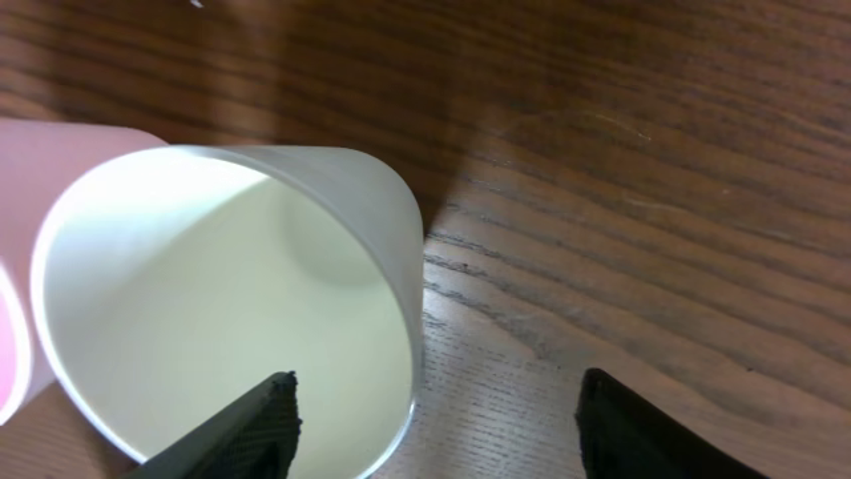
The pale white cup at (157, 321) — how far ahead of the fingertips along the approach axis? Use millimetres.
12 mm
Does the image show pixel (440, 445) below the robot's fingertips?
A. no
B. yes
B.
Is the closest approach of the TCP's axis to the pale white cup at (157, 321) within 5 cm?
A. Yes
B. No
B.
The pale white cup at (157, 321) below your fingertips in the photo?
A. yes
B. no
B.
